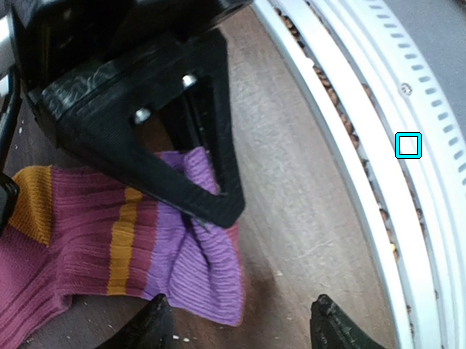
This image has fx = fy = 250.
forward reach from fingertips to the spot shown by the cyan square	0.08 metres
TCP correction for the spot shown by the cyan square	right by 0.11 metres, up by 0.05 metres
